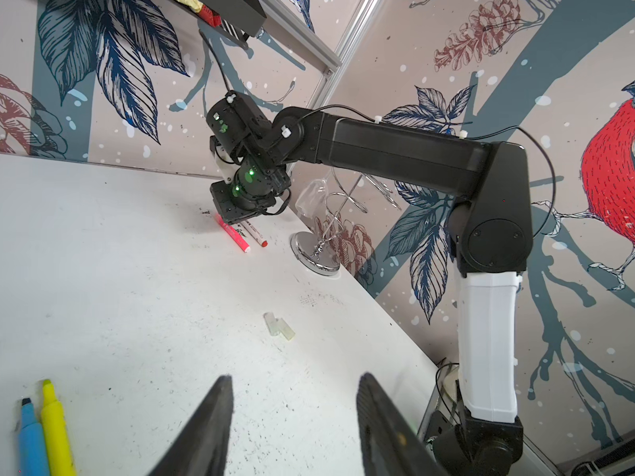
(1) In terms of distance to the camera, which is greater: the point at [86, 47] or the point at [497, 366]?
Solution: point at [86, 47]
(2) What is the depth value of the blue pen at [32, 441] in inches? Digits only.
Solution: 7.8
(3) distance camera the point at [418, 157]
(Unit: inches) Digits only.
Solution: 12.1
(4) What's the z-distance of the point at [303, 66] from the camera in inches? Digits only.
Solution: 30.0
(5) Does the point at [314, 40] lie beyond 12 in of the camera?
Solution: yep
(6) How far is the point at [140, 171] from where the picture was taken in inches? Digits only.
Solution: 22.2
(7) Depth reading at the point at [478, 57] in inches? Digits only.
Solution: 24.7
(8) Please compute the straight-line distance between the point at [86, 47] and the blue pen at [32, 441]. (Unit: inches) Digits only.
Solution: 21.3
